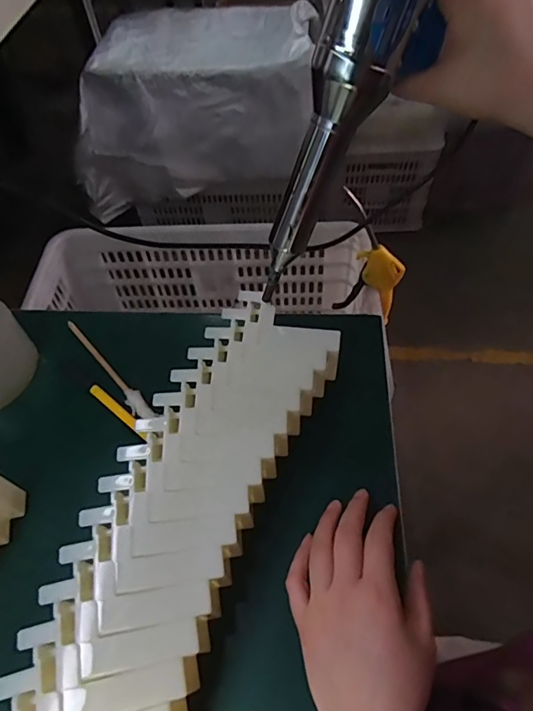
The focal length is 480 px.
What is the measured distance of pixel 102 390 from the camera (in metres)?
0.463

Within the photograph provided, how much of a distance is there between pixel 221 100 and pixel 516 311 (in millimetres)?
996

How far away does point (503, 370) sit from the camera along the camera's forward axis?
1.365m

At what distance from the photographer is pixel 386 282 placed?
0.714 metres

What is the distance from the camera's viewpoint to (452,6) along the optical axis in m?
0.308

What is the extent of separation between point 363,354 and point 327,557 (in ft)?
0.687

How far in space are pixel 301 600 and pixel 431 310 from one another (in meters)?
1.216

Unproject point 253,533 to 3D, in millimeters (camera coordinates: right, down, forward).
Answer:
(-10, 144, 383)

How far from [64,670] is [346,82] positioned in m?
0.409

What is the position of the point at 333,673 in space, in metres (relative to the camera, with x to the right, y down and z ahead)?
(0.042, 0.201, 0.296)

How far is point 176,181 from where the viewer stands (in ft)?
4.402

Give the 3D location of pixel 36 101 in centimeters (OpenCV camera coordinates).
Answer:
(-87.9, -97.0, 185.8)

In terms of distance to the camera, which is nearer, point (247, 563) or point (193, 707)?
point (193, 707)

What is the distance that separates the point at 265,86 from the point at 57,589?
1194 mm

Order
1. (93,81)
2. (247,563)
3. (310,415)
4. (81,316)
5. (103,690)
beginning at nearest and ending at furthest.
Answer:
(103,690)
(247,563)
(310,415)
(81,316)
(93,81)

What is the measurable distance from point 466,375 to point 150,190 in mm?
1054

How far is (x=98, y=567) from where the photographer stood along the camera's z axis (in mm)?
320

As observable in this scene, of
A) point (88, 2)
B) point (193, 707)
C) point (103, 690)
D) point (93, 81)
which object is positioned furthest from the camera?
point (88, 2)

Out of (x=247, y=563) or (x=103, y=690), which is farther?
(x=247, y=563)

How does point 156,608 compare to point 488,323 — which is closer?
point 156,608

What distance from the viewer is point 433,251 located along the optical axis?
4.460ft

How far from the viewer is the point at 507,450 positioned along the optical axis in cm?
129.0

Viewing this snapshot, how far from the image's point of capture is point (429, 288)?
1389mm
